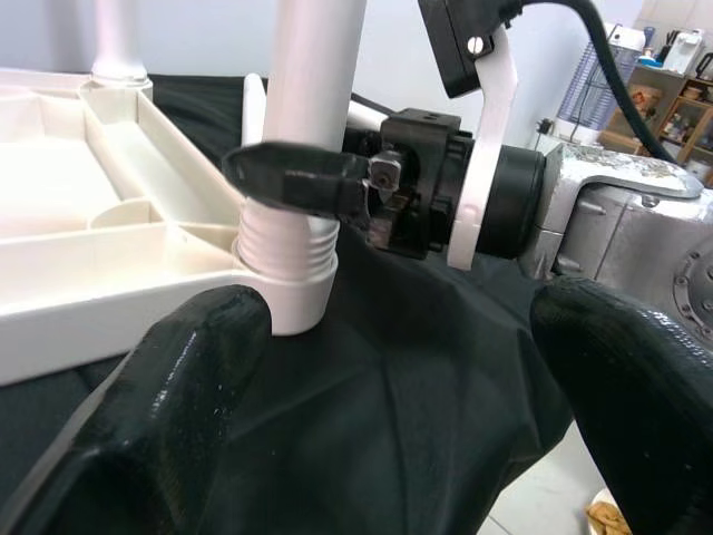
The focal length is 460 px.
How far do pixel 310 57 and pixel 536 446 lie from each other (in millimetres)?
178

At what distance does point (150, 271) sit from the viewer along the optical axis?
19.3 cm

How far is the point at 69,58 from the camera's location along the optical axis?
1.340 ft

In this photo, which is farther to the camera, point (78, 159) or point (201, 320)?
point (78, 159)

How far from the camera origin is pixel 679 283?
0.15 meters

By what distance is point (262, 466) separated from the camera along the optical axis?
0.15 metres

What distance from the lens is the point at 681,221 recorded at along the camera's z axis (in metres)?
0.14

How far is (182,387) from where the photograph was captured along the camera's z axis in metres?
0.06

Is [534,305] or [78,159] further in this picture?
[78,159]

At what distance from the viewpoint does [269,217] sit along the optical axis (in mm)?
185

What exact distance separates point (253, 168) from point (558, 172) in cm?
11.1

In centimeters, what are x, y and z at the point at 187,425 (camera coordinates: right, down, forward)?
(-2.4, 2.2, 6.2)

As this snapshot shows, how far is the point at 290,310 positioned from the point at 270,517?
86mm

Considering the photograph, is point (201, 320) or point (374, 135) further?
point (374, 135)

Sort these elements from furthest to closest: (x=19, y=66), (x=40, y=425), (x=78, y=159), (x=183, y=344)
(x=19, y=66) → (x=78, y=159) → (x=40, y=425) → (x=183, y=344)

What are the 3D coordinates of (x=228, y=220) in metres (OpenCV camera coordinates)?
(-0.067, -0.024, 0.230)

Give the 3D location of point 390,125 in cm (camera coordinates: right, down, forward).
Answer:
(1.1, -5.3, 16.8)

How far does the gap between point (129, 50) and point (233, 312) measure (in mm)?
374

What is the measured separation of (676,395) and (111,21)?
1.421 feet

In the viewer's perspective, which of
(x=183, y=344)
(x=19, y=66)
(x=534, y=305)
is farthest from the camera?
(x=19, y=66)

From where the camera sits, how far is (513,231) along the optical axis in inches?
6.55

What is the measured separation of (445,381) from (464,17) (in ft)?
0.47

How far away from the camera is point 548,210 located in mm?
157
